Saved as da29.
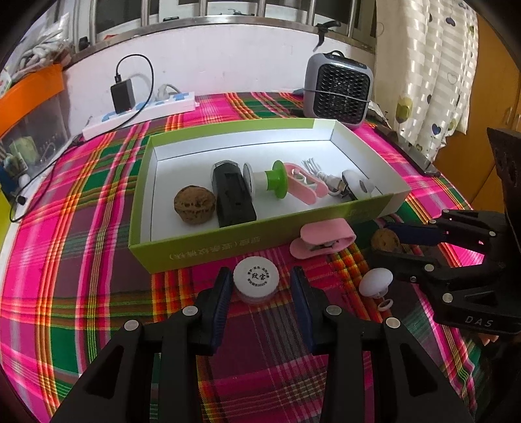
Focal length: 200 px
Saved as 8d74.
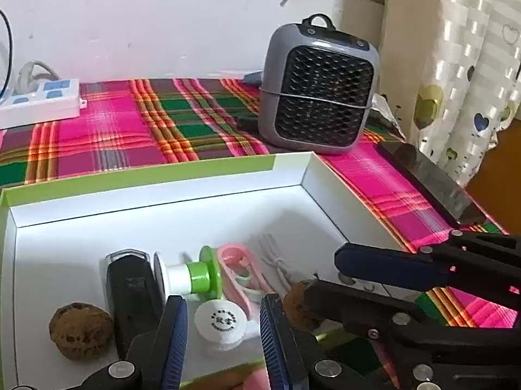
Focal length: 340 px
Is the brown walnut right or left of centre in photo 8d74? Left
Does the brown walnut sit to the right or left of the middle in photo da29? Right
